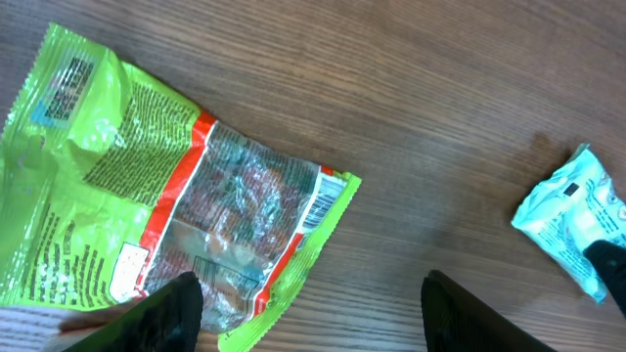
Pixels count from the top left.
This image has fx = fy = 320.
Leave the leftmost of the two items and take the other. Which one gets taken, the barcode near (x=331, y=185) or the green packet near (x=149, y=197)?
The barcode

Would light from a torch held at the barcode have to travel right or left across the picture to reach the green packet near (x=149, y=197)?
Left

